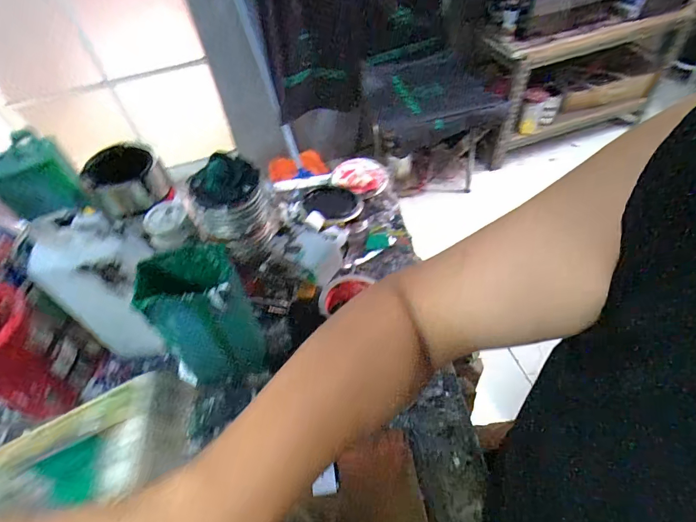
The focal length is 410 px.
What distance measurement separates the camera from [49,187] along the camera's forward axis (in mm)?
572

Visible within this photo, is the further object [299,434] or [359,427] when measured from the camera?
[359,427]

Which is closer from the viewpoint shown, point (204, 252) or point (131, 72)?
point (204, 252)

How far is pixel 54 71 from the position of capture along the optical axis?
1.691 m

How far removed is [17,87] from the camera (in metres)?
1.685

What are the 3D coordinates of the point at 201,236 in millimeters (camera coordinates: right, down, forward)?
(-209, -34, 581)

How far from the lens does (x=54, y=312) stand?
485 millimetres

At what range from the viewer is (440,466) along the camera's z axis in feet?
1.492

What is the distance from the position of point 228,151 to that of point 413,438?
76.64 inches

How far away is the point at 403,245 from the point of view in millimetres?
686

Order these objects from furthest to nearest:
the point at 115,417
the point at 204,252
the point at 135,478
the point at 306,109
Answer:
the point at 306,109 → the point at 204,252 → the point at 115,417 → the point at 135,478

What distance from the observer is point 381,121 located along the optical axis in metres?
1.704

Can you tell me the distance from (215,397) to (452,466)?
0.303 meters

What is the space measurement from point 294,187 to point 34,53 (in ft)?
4.825

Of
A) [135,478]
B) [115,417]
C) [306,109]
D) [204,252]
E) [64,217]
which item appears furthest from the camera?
[306,109]

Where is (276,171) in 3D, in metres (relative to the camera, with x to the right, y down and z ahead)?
(-0.359, -0.443, 2.060)

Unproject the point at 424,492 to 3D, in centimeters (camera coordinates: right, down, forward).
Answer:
(8.5, 25.7, 44.2)

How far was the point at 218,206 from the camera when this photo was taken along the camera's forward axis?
55.6 centimetres

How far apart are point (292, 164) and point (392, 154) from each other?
498mm

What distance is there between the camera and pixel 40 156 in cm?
54.7

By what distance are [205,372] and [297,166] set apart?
1621 mm

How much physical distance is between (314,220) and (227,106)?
4.589 feet

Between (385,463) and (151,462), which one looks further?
(385,463)
